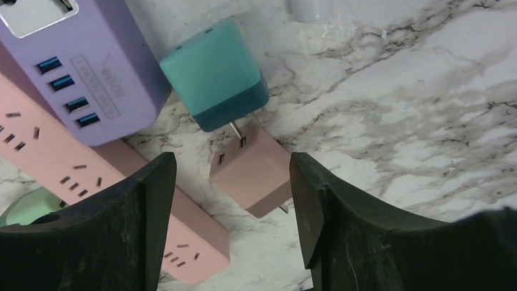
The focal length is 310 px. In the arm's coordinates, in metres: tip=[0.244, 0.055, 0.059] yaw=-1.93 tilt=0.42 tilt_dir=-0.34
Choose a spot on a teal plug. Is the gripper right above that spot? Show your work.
Teal plug: at (214, 75)
Going straight down, the gripper lands at: (236, 115)
Gap right in the picture ≈ -0.010 m
Gap up in the picture ≈ 0.035 m
Picture right, in the arm's axes = (cos(yaw), sin(yaw)) = (cos(-1.93), sin(-1.93)) = (-0.352, -0.936)
Picture up, in the arm's axes = (-sin(yaw), cos(yaw)) = (0.936, -0.352)
Move = gap right * picture right + gap up * picture up = -0.010 * (-0.352, -0.936) + 0.035 * (0.936, -0.352) = (0.036, -0.003) m
Target = tip + move = (0.244, 0.055) + (0.036, -0.003) = (0.280, 0.052) m
Length of the move = sqrt(0.036^2 + (-0.003)^2) = 0.036 m
Lined up (within 0.02 m)? 0.036 >= 0.02, so no
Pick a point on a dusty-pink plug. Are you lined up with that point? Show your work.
Dusty-pink plug: at (254, 172)
Going straight down, the gripper lands at: (236, 115)
Gap right in the picture ≈ 0.010 m
Gap up in the picture ≈ -0.025 m
Picture right, in the arm's axes = (cos(yaw), sin(yaw)) = (cos(-1.93), sin(-1.93)) = (-0.352, -0.936)
Picture up, in the arm's axes = (-sin(yaw), cos(yaw)) = (0.936, -0.352)
Move = gap right * picture right + gap up * picture up = 0.010 * (-0.352, -0.936) + (-0.025) * (0.936, -0.352) = (-0.027, -0.001) m
Target = tip + move = (0.244, 0.055) + (-0.027, -0.001) = (0.217, 0.054) m
Length of the move = sqrt((-0.027)^2 + (-0.001)^2) = 0.027 m
Lined up (within 0.02 m)? 0.027 >= 0.02, so no
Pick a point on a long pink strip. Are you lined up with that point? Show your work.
Long pink strip: at (49, 140)
Going straight down, the gripper lands at: (236, 115)
Gap right in the picture ≈ -0.099 m
Gap up in the picture ≈ 0.000 m
Picture right, in the arm's axes = (cos(yaw), sin(yaw)) = (cos(-1.93), sin(-1.93)) = (-0.352, -0.936)
Picture up, in the arm's axes = (-sin(yaw), cos(yaw)) = (0.936, -0.352)
Move = gap right * picture right + gap up * picture up = -0.099 * (-0.352, -0.936) + 0.000 * (0.936, -0.352) = (0.035, 0.093) m
Target = tip + move = (0.244, 0.055) + (0.035, 0.093) = (0.279, 0.148) m
Length of the move = sqrt(0.035^2 + 0.093^2) = 0.099 m
Lined up (within 0.02 m)? 0.099 >= 0.02, so no
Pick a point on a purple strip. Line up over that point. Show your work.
Purple strip: at (63, 39)
Going straight down, the gripper lands at: (236, 115)
Gap right in the picture ≈ -0.076 m
Gap up in the picture ≈ 0.054 m
Picture right, in the arm's axes = (cos(yaw), sin(yaw)) = (cos(-1.93), sin(-1.93)) = (-0.352, -0.936)
Picture up, in the arm's axes = (-sin(yaw), cos(yaw)) = (0.936, -0.352)
Move = gap right * picture right + gap up * picture up = -0.076 * (-0.352, -0.936) + 0.054 * (0.936, -0.352) = (0.077, 0.052) m
Target = tip + move = (0.244, 0.055) + (0.077, 0.052) = (0.321, 0.107) m
Length of the move = sqrt(0.077^2 + 0.052^2) = 0.093 m
Lined up already (within 0.02 m)? 0.093 >= 0.02, so no
